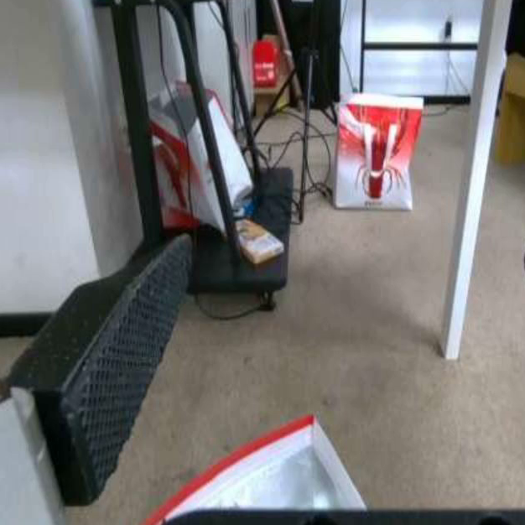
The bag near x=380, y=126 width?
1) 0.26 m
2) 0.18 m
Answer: 1)
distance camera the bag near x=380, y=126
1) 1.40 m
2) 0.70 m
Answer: 1)
